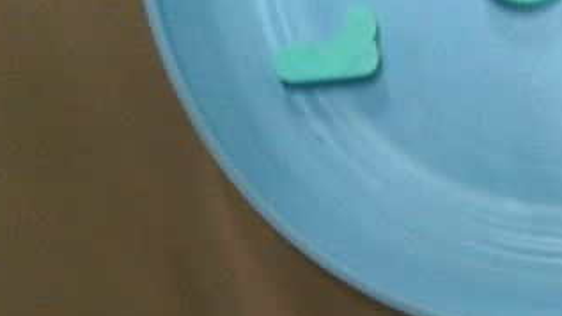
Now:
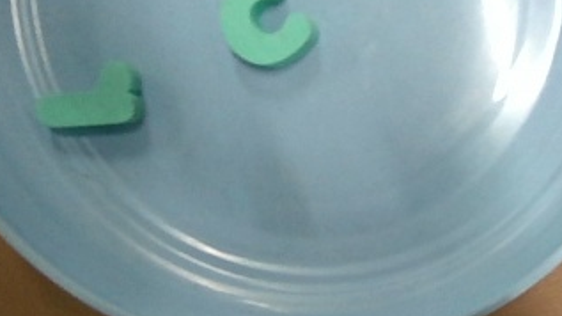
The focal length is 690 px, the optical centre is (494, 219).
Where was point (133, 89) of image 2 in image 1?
[376, 37]
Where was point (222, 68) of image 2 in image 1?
[471, 13]
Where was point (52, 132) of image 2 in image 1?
[285, 87]
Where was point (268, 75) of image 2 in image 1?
[518, 15]
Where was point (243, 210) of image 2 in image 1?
[492, 175]
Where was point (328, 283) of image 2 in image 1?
out of view
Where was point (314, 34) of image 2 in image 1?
out of view
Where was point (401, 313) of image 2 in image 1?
out of view
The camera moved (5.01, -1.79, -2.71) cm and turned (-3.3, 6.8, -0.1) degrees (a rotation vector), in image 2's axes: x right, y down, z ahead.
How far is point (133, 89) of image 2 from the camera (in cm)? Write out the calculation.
In image 1: (376, 37)
Lens distortion: small
Corrected for the turn = (376, 37) rotated by (3.3, -6.8, 0.1) degrees = (287, -12)
Parallax in x = 287 - 133 = 154 px
Pixels from centre = 287 - 494 = -207 px
Depth = (focal length * move right - pixels from centre * move ahead) / parallax = (690 * 5.01 - (-207) * (-2.71)) / 154 = (3456.9 - 560.97) / 154 = 2895.93 / 154 = 18.8 cm
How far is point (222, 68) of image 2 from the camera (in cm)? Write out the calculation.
In image 1: (471, 13)
Lens distortion: small
Corrected for the turn = (471, 13) rotated by (3.3, -6.8, 0.1) degrees = (387, -34)
Parallax in x = 387 - 222 = 165 px
Pixels from centre = 387 - 494 = -107 px
Depth = (focal length * move right - pixels from centre * move ahead) / parallax = (690 * 5.01 - (-107) * (-2.71)) / 165 = (3456.9 - 289.97) / 165 = 3166.93 / 165 = 19.2 cm
